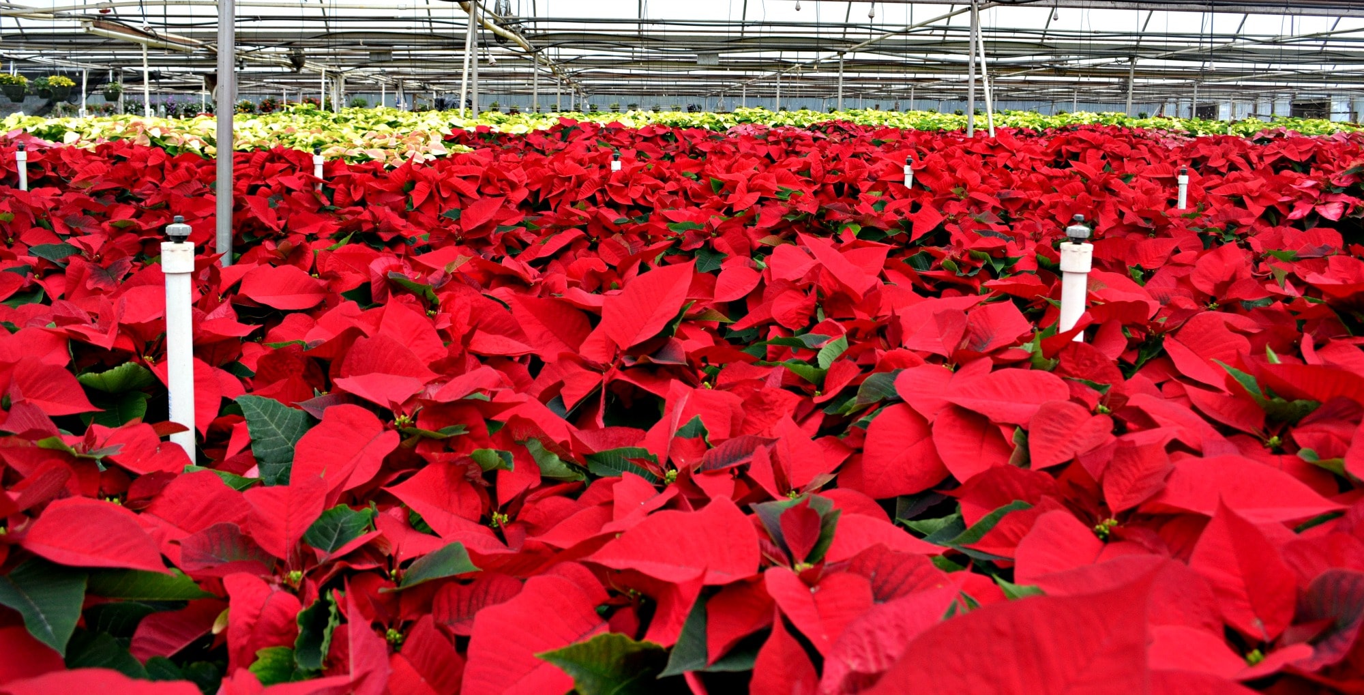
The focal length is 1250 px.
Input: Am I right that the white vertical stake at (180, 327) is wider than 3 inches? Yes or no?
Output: No
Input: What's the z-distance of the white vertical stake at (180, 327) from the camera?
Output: About 139.2 centimeters.
